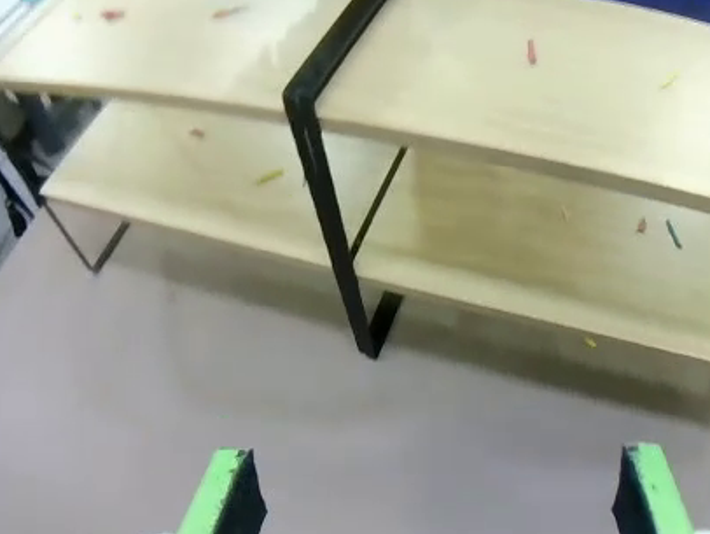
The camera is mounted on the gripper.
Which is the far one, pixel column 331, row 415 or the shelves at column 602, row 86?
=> Pixel column 331, row 415
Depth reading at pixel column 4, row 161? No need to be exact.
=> 176 cm
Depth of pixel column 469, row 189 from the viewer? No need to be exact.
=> 59 cm
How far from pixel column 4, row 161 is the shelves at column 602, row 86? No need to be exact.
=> 188 cm
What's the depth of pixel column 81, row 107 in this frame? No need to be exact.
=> 242 cm
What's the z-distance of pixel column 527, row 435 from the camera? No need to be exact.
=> 61 cm
